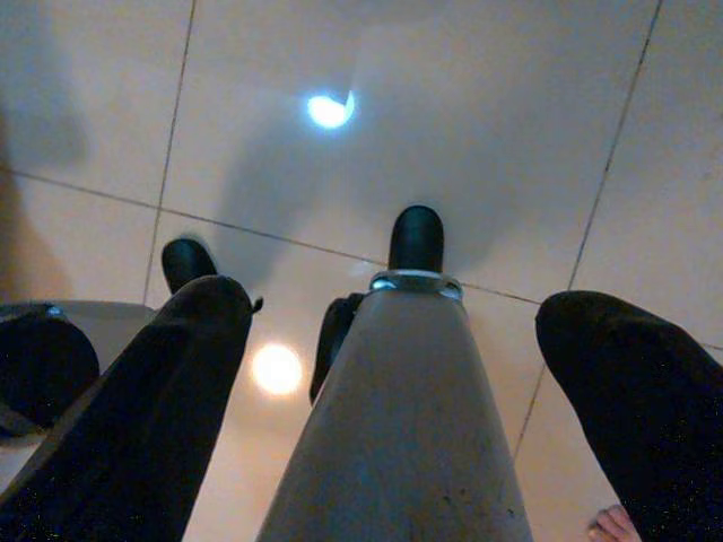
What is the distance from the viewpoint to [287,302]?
0.618m

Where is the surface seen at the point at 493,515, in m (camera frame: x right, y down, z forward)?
(0.031, 0.058, 0.106)

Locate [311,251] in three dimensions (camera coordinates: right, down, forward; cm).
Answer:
(-6.6, -1.9, 60.1)

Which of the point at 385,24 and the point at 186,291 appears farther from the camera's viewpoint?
the point at 385,24

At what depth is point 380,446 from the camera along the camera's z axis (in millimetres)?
122

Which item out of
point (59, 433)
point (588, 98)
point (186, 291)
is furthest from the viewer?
point (588, 98)

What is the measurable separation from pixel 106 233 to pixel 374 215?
37.3cm

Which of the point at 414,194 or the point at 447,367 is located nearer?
the point at 447,367

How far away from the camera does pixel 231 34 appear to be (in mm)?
564

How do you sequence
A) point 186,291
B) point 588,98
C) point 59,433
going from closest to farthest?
point 59,433 < point 186,291 < point 588,98

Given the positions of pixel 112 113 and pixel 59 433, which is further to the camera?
pixel 112 113

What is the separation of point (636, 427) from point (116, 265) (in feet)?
2.260

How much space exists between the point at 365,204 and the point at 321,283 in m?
0.120

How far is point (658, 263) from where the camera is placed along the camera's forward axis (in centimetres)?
55.4

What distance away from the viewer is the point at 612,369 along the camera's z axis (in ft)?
0.249

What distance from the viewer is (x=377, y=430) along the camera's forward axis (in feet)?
0.420

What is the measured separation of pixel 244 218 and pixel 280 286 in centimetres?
10.2

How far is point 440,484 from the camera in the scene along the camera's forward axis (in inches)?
4.39

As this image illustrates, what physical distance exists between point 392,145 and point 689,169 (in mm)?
349

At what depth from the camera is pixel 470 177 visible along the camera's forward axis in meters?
0.561

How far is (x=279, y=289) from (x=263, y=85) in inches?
10.32

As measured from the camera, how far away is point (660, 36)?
0.511 metres

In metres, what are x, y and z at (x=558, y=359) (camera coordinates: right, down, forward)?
(0.041, 0.020, 0.095)
